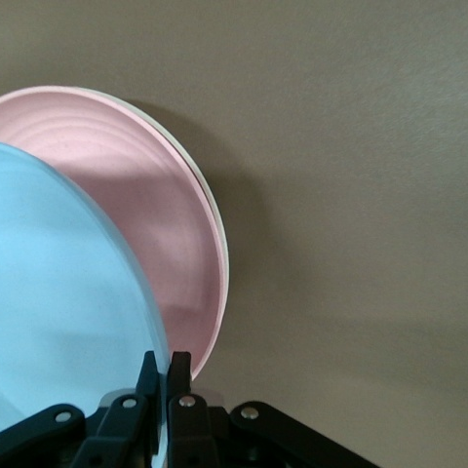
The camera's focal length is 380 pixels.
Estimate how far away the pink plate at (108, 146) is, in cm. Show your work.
Real size ≈ 15.1 cm
Opposite edges: (13, 92), (226, 298)
Apparent size = √((226 - 13)² + (298 - 92)²) = 296 px
Depth = focal length × real size / apparent size = 380 × 15.1 / 296 = 19.4 cm
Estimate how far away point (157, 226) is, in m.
0.207
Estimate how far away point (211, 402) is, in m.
0.224
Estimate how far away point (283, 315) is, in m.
0.210
